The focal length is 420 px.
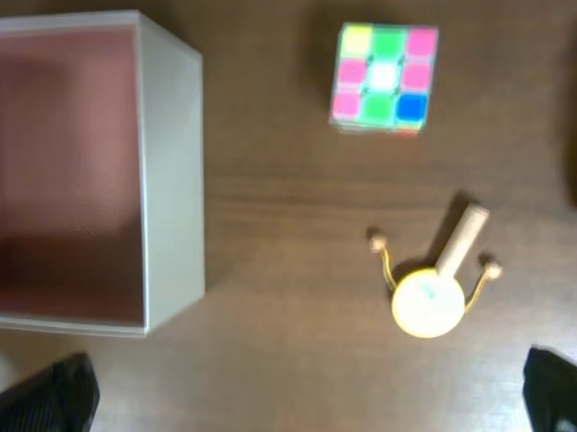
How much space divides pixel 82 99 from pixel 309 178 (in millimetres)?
205

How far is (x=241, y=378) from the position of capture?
13.87 inches

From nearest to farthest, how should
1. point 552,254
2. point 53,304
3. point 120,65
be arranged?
point 552,254, point 53,304, point 120,65

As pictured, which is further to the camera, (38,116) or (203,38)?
(38,116)

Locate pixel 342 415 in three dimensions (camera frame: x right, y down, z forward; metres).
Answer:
(0.044, 0.162, 0.337)

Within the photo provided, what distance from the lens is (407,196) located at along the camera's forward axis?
0.313 metres

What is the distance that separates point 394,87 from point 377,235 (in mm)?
112

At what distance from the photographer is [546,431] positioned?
3.17 inches

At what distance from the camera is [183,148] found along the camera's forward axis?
304 millimetres

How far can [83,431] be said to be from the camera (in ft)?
0.308

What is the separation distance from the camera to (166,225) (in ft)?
0.927

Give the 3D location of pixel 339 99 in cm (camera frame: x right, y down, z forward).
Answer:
(3.2, -7.2, 26.0)

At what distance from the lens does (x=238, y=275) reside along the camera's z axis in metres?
0.345

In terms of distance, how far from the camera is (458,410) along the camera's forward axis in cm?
31.8

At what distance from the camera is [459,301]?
1.000ft

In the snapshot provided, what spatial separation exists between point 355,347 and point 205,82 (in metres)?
0.241

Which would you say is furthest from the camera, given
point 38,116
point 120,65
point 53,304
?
point 38,116

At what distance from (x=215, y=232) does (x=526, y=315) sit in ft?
0.806

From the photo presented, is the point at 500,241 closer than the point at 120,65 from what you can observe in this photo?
Yes

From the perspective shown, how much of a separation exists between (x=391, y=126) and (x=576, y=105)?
13.8 cm

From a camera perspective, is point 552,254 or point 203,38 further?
point 203,38

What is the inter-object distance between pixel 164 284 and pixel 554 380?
244 mm

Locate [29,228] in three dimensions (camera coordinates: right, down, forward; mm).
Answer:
(-232, 12, 381)
